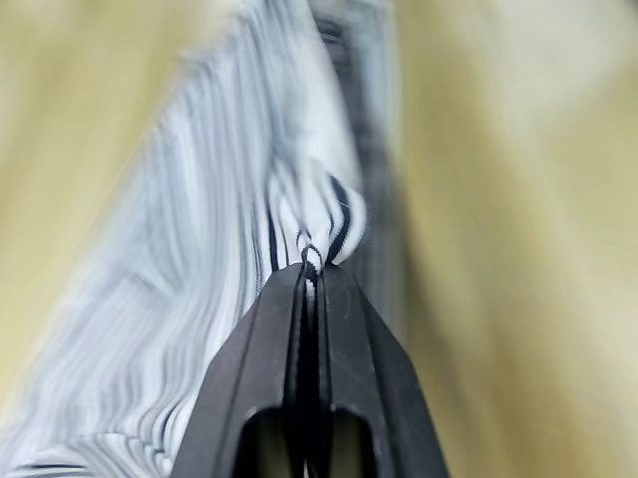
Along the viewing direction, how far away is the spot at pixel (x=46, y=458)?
143 mm.

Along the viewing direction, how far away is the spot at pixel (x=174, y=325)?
160 mm.

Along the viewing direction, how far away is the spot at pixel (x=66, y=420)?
149 mm.

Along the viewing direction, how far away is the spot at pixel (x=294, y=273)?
84 mm.

